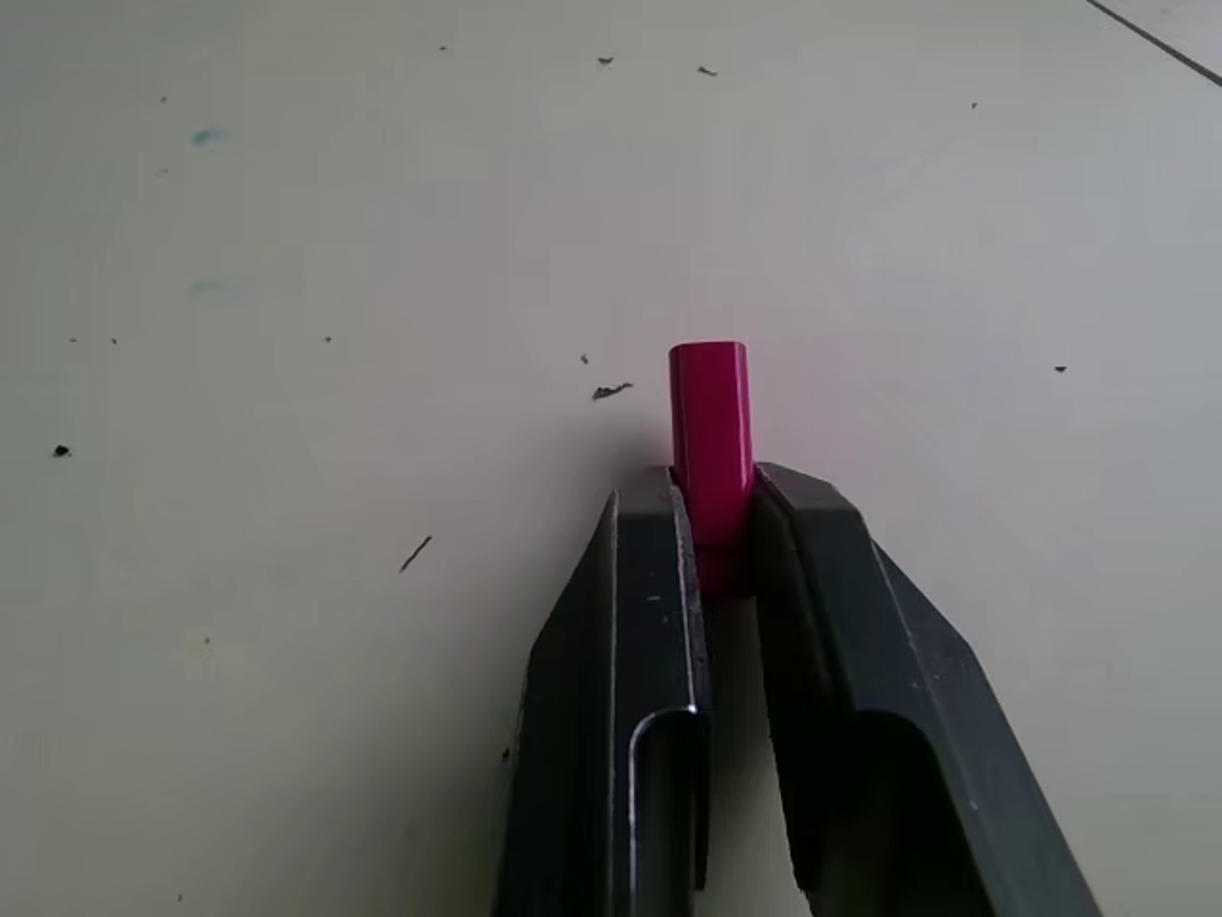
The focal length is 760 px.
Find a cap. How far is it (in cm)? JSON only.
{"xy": [713, 434], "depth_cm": 9.6}
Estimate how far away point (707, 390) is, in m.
0.098
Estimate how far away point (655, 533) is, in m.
0.074
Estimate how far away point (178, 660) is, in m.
0.095
